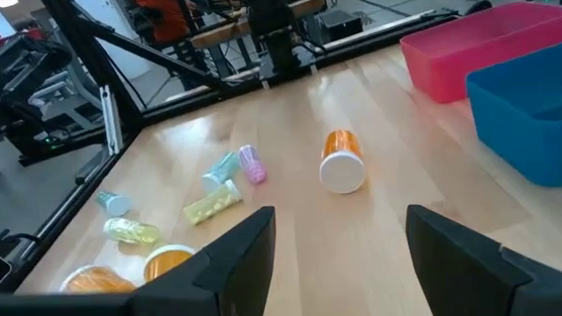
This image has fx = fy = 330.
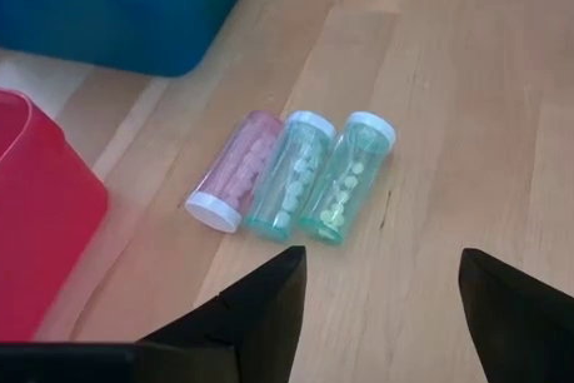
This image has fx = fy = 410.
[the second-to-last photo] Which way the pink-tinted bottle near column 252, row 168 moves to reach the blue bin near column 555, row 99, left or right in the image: right.
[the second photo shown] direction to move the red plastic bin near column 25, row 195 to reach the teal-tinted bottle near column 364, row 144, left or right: right
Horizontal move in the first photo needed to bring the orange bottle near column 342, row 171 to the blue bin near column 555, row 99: right.
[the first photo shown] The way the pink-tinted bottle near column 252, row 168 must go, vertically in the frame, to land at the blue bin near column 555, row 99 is up.
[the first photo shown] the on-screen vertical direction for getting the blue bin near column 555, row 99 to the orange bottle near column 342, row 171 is down
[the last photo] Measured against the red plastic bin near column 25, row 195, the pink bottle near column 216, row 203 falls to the right in the image.
